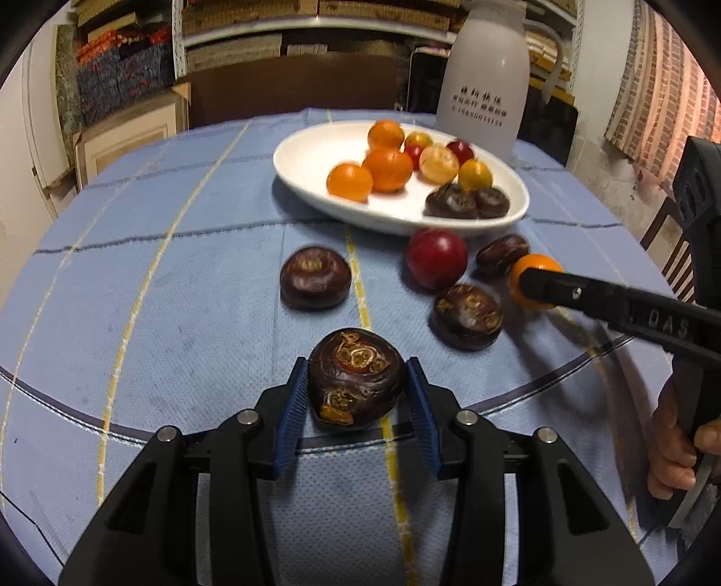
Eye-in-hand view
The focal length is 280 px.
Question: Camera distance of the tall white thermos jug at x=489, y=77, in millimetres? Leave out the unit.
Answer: 260

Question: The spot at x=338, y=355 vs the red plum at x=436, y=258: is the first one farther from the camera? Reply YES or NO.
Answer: NO

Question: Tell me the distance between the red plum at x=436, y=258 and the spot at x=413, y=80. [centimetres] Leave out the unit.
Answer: 111.3

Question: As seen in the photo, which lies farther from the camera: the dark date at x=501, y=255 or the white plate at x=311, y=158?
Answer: white plate

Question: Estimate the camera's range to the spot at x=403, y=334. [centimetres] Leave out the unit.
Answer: 15.3

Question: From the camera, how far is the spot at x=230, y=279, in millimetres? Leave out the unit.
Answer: 172

